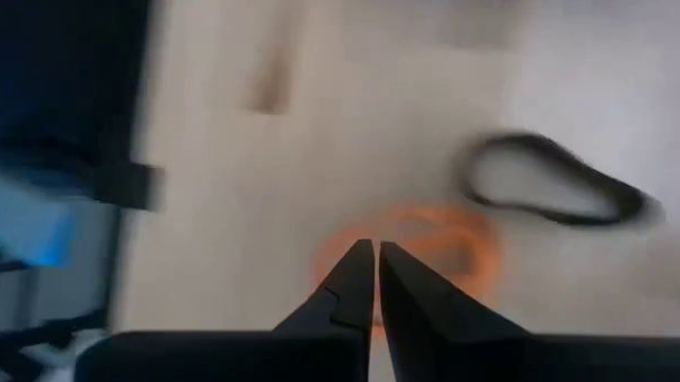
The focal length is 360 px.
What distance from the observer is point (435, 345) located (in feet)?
0.20

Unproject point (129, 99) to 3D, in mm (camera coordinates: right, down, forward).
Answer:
(-121, -53, 209)

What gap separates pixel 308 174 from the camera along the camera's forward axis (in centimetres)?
16.0

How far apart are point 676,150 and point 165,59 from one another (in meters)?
0.23

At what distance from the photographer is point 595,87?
4.61 inches

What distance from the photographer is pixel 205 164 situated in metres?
0.18

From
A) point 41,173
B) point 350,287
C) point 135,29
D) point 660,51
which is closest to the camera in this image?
point 350,287

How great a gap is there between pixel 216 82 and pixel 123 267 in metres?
0.12

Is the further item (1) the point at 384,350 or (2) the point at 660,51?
(1) the point at 384,350

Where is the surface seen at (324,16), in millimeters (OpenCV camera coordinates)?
(-7, -77, 159)

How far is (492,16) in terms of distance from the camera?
0.13m

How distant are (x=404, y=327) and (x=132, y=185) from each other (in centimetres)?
17.7

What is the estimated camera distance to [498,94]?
0.424 feet

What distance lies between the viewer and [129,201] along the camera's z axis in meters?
0.20

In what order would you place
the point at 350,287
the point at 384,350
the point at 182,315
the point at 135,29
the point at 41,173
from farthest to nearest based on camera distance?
the point at 41,173 → the point at 135,29 → the point at 182,315 → the point at 384,350 → the point at 350,287

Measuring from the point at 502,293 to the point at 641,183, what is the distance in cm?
5.6

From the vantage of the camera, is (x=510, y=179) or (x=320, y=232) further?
(x=320, y=232)

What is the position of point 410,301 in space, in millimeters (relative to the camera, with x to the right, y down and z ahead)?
(15, 23, 75)

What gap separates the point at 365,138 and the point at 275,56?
0.200 ft

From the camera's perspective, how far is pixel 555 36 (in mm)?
122

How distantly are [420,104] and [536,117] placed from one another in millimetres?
41

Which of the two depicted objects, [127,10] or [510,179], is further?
[127,10]

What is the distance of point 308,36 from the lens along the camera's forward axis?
16.2 centimetres
